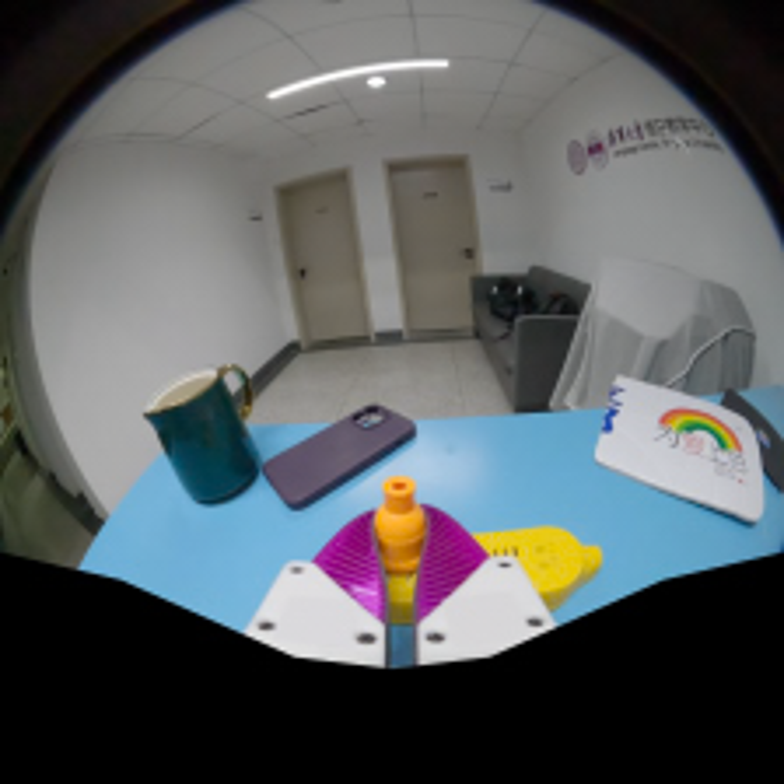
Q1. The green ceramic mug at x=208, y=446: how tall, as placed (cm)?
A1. Approx. 11.4 cm

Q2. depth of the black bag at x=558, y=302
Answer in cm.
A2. Approx. 178.5 cm

